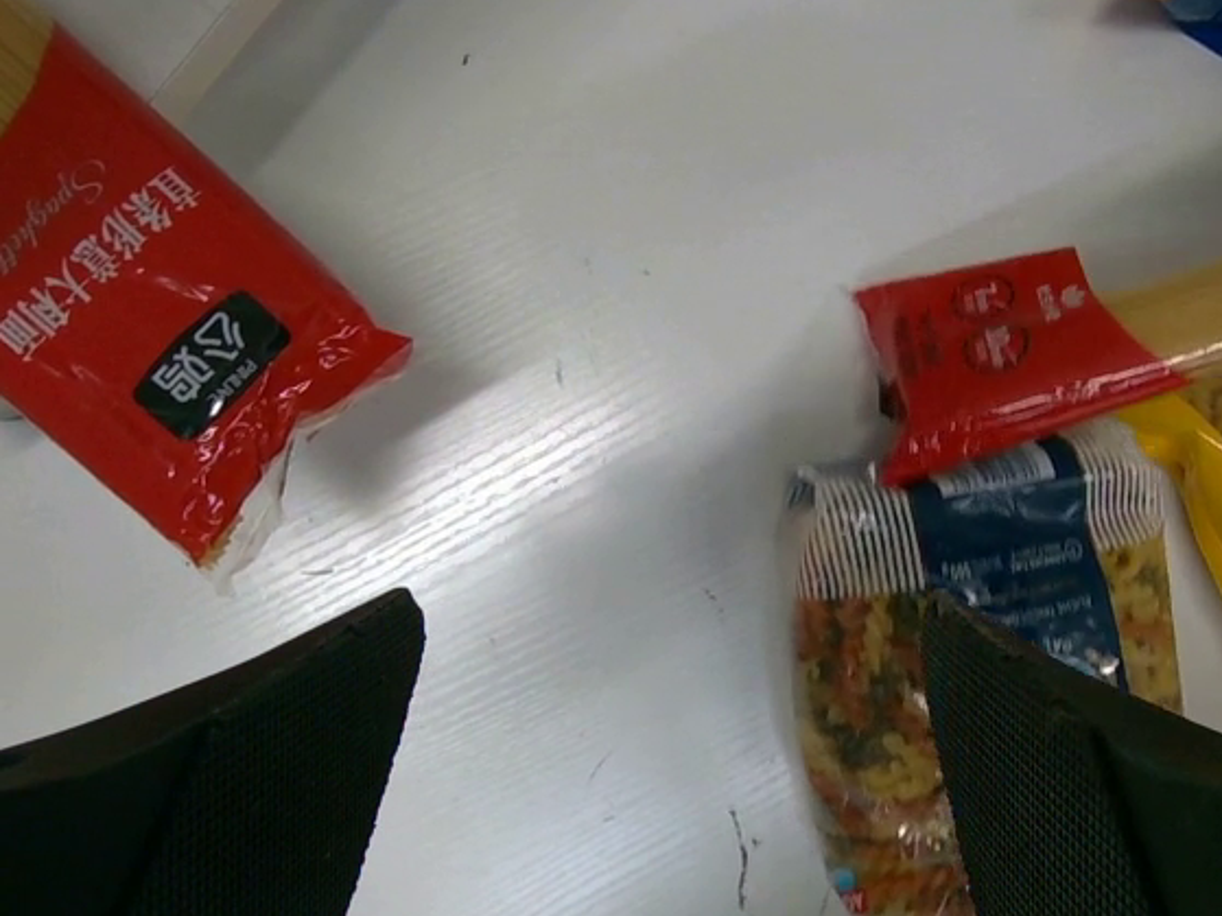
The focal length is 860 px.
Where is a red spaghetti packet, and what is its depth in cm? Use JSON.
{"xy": [171, 331], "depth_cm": 22.0}
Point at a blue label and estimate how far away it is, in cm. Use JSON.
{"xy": [1002, 523], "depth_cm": 27.9}
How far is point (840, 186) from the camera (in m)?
0.330
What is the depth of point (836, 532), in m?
0.285
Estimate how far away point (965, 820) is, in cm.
12.1
